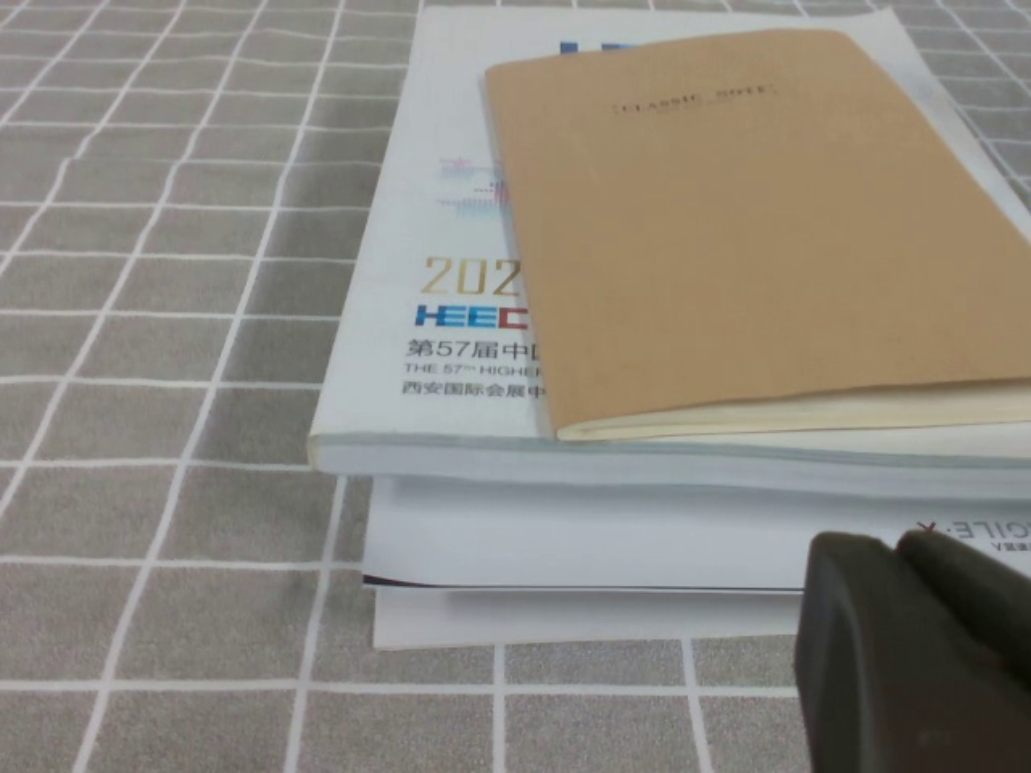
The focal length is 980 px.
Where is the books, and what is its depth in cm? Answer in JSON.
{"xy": [646, 306], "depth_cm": 27.5}
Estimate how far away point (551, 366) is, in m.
0.26
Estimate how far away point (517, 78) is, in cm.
39.7
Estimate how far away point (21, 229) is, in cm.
40.2
